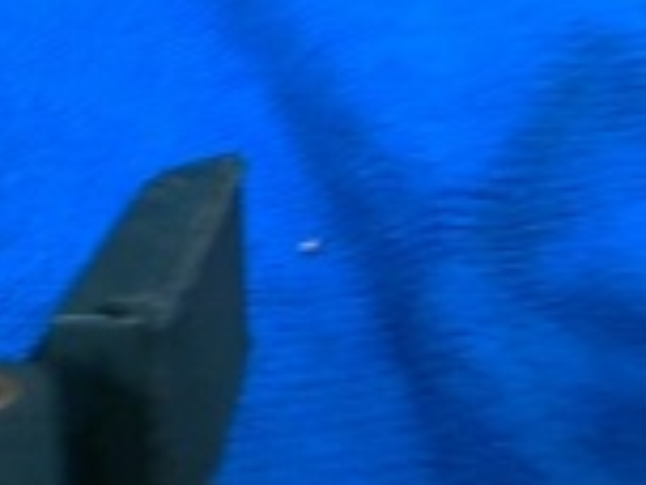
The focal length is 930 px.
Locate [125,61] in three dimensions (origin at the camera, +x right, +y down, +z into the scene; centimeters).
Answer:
(-3.6, -3.3, 17.0)

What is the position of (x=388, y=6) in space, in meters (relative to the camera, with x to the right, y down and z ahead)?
(0.012, -0.043, 0.165)

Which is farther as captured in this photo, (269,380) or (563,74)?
(563,74)

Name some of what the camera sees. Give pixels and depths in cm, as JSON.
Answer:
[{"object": "cloth", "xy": [342, 40], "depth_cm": 16.1}]

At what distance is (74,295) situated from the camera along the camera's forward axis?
74 millimetres

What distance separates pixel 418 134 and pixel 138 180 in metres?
0.047

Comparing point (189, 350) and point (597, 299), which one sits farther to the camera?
point (597, 299)

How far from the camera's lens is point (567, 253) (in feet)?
0.441

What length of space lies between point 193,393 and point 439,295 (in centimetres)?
6.8

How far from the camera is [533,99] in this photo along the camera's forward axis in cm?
15.0

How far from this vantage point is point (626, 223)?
5.40 inches

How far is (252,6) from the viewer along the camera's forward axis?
0.169 metres

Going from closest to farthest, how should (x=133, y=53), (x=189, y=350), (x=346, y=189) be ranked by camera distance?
(x=189, y=350)
(x=346, y=189)
(x=133, y=53)

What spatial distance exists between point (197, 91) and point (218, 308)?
8.6 cm

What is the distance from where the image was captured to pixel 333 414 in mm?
132

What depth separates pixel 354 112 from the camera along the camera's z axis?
0.153m

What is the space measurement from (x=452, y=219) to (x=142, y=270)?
75 mm

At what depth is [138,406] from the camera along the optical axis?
0.231 ft
